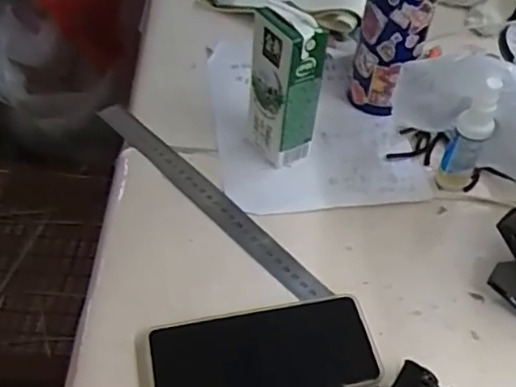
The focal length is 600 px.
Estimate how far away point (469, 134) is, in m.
0.509
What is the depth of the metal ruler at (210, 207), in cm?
53.6
